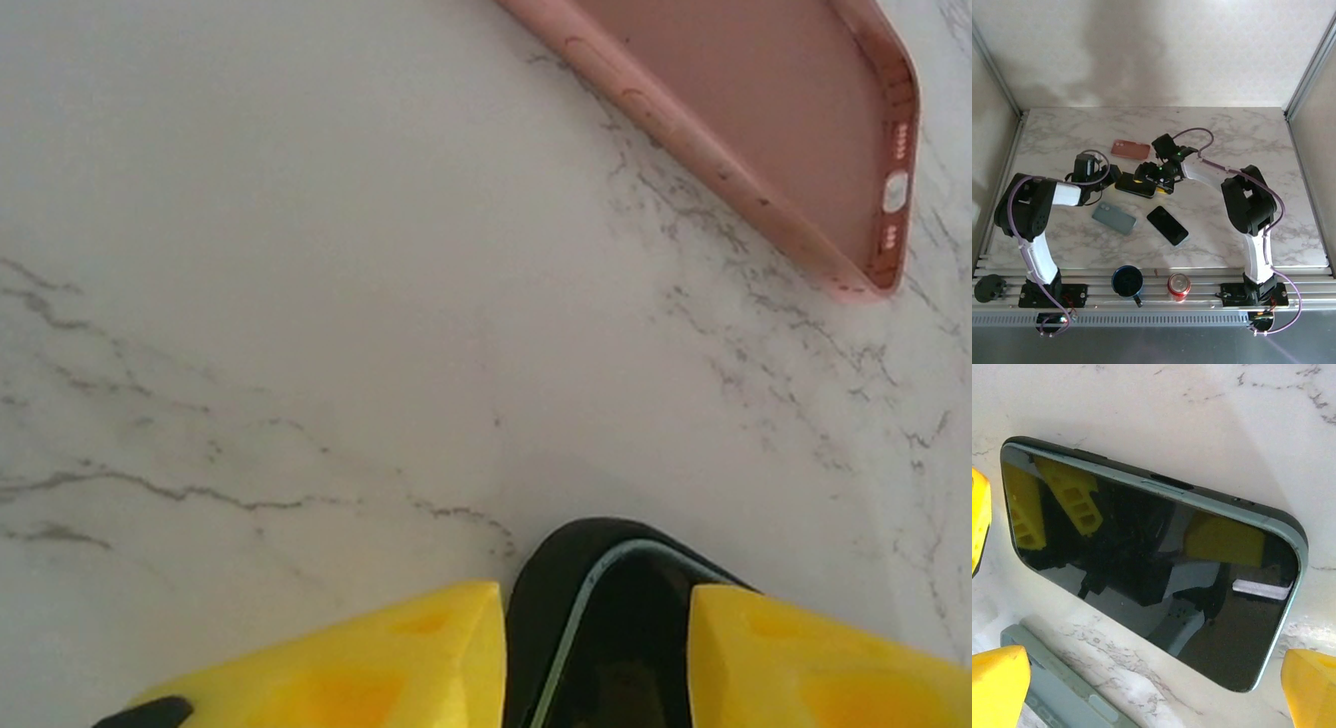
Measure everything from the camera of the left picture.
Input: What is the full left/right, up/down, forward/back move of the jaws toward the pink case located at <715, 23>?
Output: Right: 2.3 centimetres, then up: 5.7 centimetres, then forward: 10.8 centimetres
